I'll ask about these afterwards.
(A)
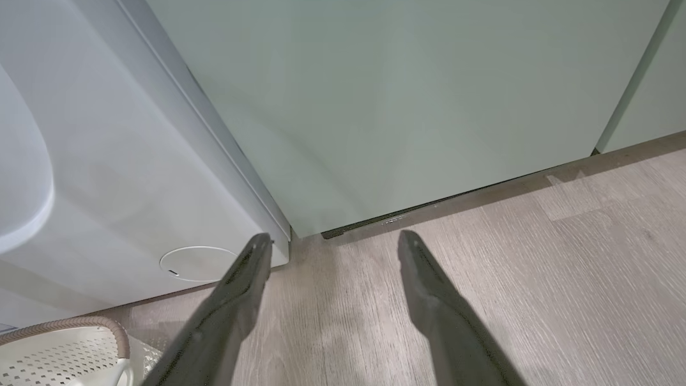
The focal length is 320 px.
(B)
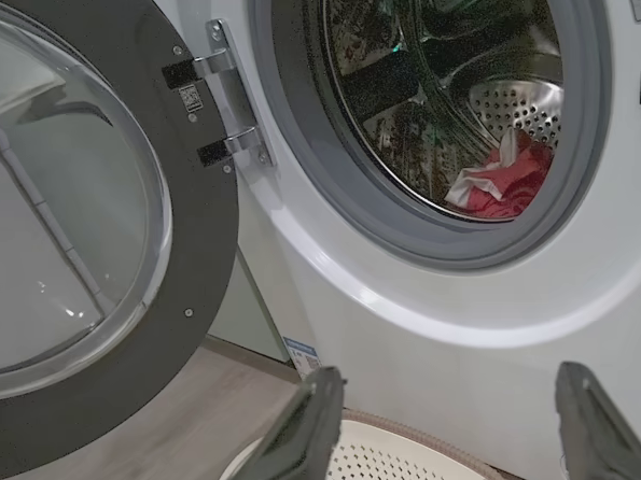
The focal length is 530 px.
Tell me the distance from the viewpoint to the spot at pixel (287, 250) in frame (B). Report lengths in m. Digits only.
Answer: 0.644
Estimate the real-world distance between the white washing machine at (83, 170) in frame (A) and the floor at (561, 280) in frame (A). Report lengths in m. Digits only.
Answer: 0.563
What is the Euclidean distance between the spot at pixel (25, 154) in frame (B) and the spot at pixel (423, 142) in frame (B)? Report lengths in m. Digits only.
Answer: 0.424
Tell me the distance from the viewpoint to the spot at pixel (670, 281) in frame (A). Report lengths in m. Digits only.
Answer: 0.384
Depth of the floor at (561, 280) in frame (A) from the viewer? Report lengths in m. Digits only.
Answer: 0.415
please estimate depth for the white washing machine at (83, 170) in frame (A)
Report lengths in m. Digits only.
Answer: 0.271
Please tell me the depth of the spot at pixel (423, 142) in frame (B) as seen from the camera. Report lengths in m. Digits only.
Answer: 0.692
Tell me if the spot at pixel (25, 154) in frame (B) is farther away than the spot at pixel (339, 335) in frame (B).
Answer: No.
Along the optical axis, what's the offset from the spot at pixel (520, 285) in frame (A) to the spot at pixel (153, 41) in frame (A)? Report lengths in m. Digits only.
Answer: -0.201
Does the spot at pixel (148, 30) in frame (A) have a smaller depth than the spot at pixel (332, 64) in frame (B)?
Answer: Yes.
